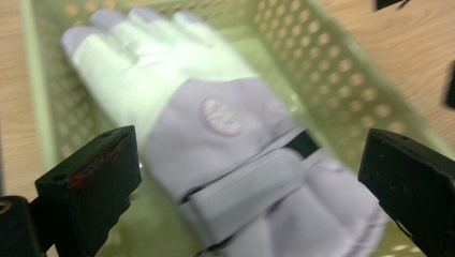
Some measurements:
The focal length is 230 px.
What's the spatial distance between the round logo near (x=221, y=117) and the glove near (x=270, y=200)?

0.058m

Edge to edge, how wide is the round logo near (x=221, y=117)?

0.029m

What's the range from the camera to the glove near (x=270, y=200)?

0.132m

